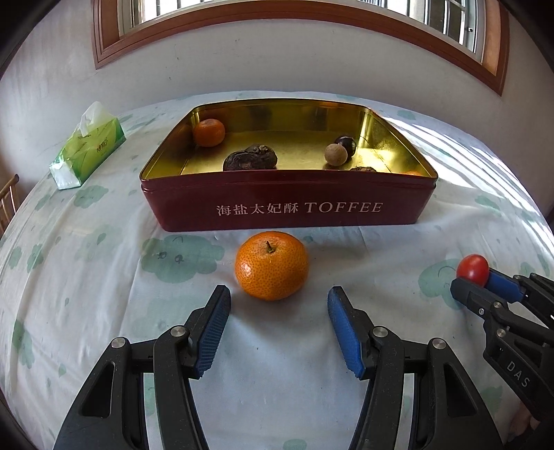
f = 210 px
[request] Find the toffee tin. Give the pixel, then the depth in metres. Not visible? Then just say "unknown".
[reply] [291, 204], 0.14 m
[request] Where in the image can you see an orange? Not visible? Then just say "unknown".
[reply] [272, 265]
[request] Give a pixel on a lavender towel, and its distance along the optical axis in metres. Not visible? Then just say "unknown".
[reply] unknown
